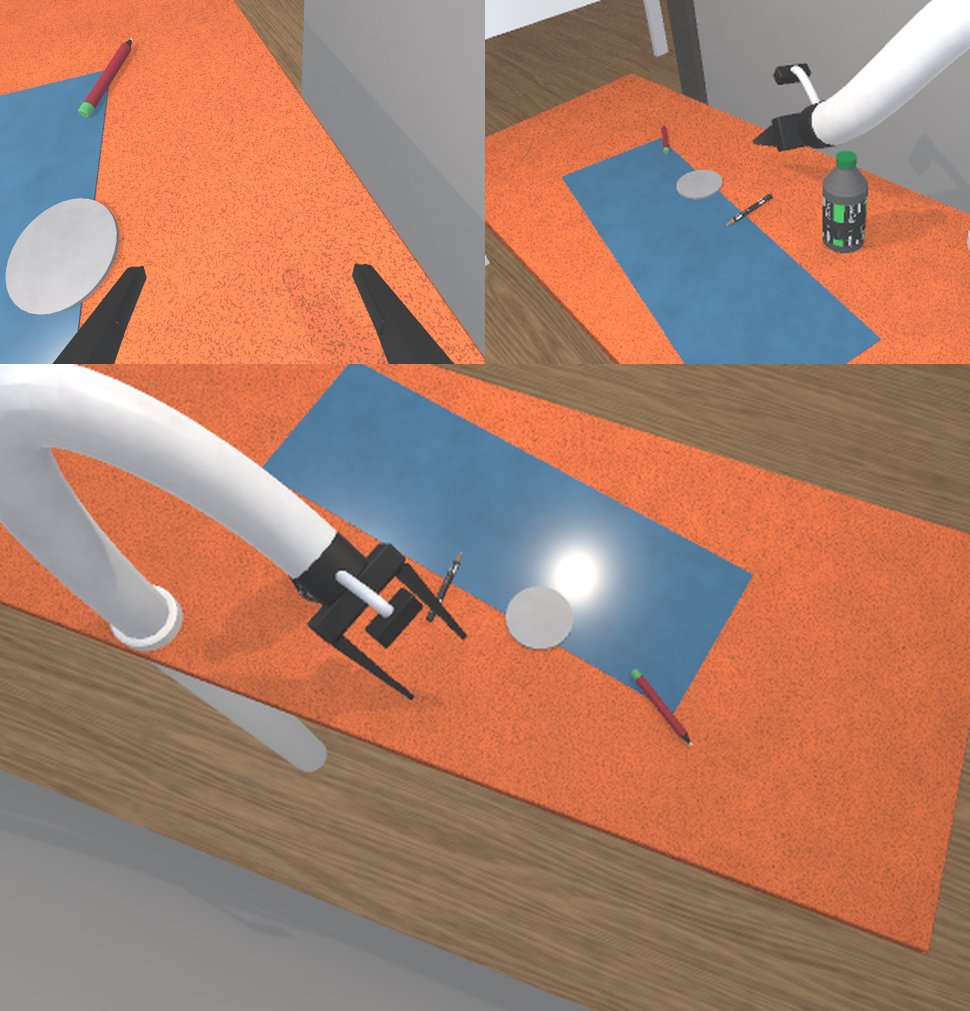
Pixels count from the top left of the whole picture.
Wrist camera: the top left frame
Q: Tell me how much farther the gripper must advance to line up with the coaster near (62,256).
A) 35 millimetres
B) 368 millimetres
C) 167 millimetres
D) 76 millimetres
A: D
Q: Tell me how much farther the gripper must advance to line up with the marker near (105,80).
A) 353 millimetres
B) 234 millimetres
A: B
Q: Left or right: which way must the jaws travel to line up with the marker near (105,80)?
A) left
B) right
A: A
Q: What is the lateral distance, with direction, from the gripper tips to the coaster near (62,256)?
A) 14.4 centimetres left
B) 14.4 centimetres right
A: A
